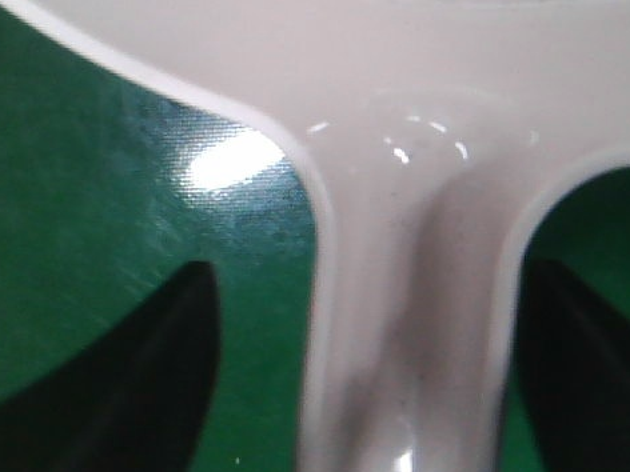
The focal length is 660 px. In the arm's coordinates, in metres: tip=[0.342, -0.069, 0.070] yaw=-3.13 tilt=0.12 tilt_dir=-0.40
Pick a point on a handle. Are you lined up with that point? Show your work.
Handle: pixel (411, 356)
Spot straight below the gripper: (373, 304)
Gap right in the image ~ 0.007 m
Gap up in the image ~ 0.006 m (measured parallel to the ground, though from here the point appears below the landing spot)
Image right, in the arm's axes = (cos(yaw), sin(yaw)) = (cos(-3.13), sin(-3.13)) = (-1.000, -0.012)
Image up, in the arm's axes = (-sin(yaw), cos(yaw)) = (0.012, -1.000)
Move = gap right * image right + gap up * image up = 0.007 * (-1.000, -0.012) + 0.006 * (0.012, -1.000) = (-0.007, -0.006) m
Target = tip + move = (0.342, -0.069) + (-0.007, -0.006) = (0.335, -0.075) m
Distance to move = sqrt((-0.007)**2 + (-0.006)**2) = 0.009 m
Lined up (within 0.02 m)? 0.009 < 0.02, so yes
